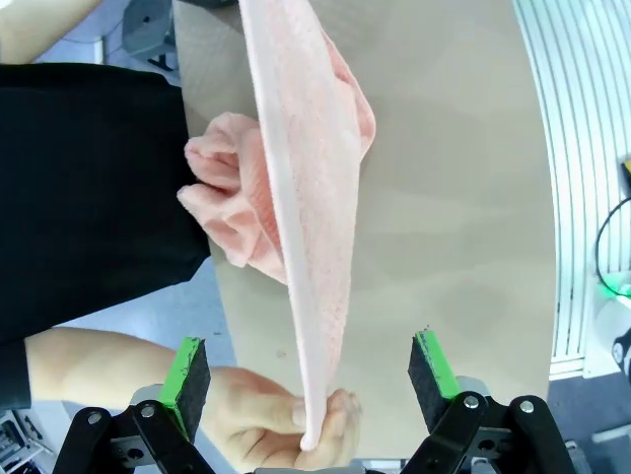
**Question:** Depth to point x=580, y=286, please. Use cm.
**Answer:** 61.4

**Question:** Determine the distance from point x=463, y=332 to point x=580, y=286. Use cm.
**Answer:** 30.8

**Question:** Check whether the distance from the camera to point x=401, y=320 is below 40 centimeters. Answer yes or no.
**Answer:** no

